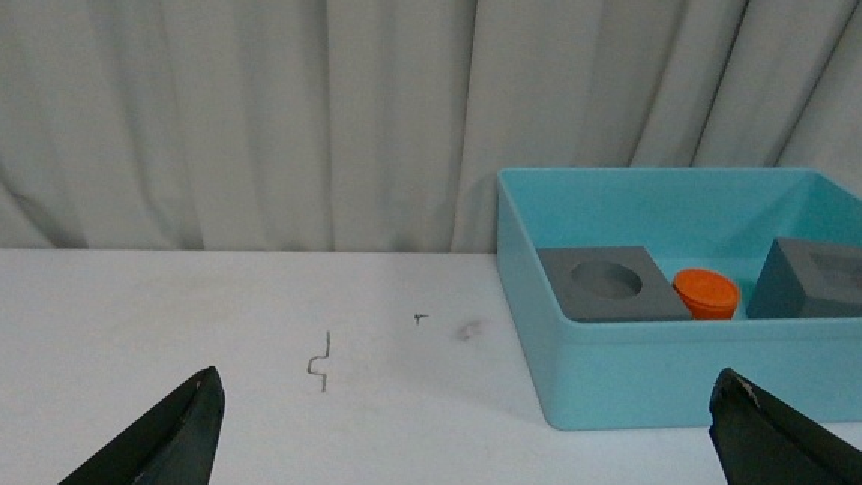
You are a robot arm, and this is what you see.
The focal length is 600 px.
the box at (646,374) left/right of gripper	right
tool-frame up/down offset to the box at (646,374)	193 millimetres down
